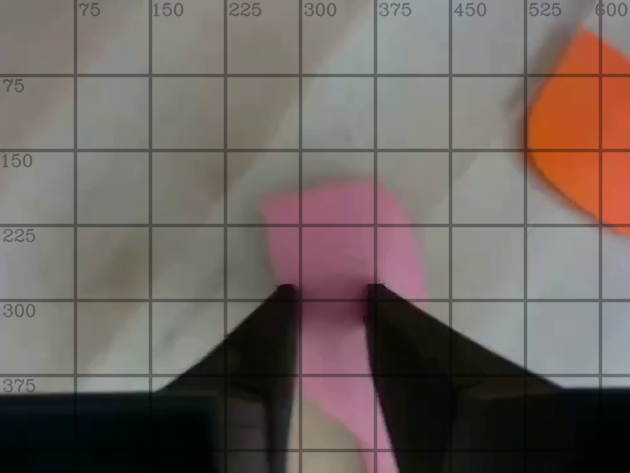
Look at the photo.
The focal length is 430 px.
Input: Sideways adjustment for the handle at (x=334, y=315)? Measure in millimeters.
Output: left: 3mm
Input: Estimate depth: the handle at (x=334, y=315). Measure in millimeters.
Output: around 100mm
